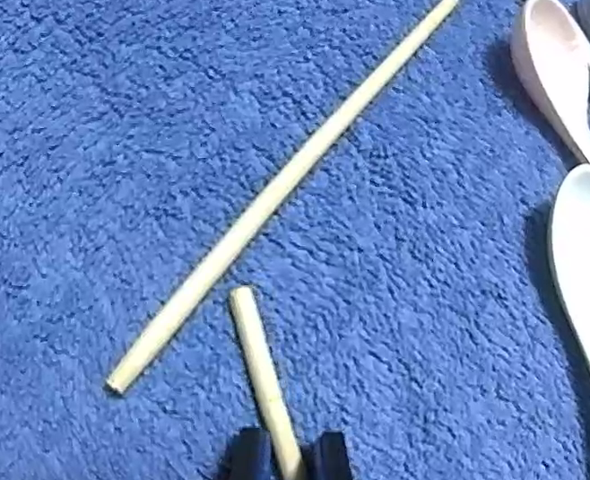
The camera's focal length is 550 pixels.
1. What's the distance from my viewpoint to the blue towel at (30,76)? Answer in centimeters. Reply in plain English.
About 12.9cm from the camera.
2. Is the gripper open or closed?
Partly open, around a stick
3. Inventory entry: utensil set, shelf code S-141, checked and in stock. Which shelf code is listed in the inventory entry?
S-141
4. What distance is the wooden chopstick at (261,359) from the camera at? Answer in centimeters. Reply in plain English.
The wooden chopstick at (261,359) sits about 12.4cm away.
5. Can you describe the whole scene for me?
Two pale, slender sticks that look like wooden chopsticks are in view over a blue, textured cloth, one lying diagonally and the other between the dark gripper tips at the bottom. Along the right edge, parts of white spoon-like objects can be seen.
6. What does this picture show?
It shows two pale wooden sticks on a fuzzy blue cloth, with white spoon-like objects at the right edge and dark gripper tips at the bottom.
